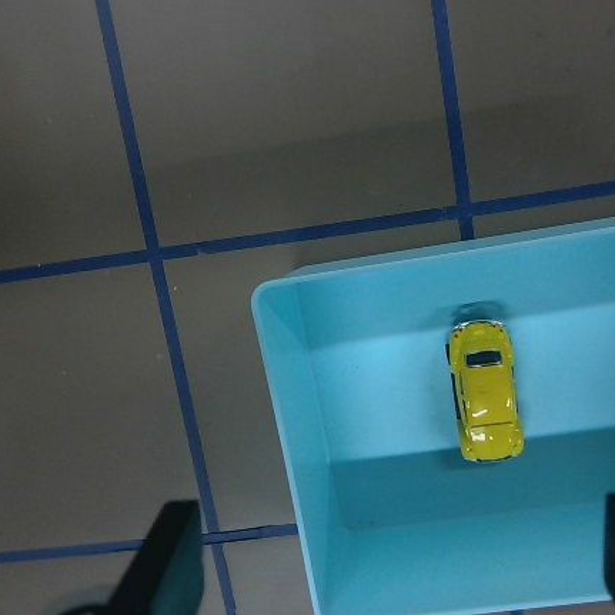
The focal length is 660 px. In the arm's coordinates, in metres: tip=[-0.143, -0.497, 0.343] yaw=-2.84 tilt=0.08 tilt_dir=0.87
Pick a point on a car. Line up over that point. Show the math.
Car: pixel (478, 350)
Where the gripper would land: (397, 288)
Gap right in the picture: about 0.057 m
Gap up in the picture: about -0.040 m
Picture right, in the arm's axes = (cos(yaw), sin(yaw)) = (cos(-2.84), sin(-2.84)) = (-0.955, -0.297)
Picture up, in the arm's axes = (-sin(yaw), cos(yaw)) = (0.297, -0.955)
Move = gap right * picture right + gap up * picture up = 0.057 * (-0.955, -0.297) + (-0.040) * (0.297, -0.955) = (-0.066, 0.021) m
Goal = tip + move = (-0.143, -0.497) + (-0.066, 0.021) = (-0.209, -0.476) m
Length of the move = sqrt((-0.066)^2 + 0.021^2) = 0.069 m
Already lined up (within 0.02 m)? 0.069 >= 0.02, so no
